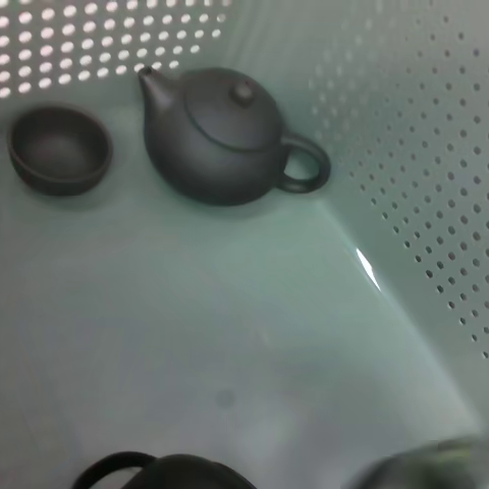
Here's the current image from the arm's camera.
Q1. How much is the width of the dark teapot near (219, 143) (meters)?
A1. It's about 0.089 m across.

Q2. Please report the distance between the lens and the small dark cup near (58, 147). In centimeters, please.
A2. 30.8 cm or so.

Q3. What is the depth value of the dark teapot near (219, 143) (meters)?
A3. Looks like 0.313 m.

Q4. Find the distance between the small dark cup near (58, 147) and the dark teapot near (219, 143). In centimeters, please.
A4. Estimated: 7.9 cm.

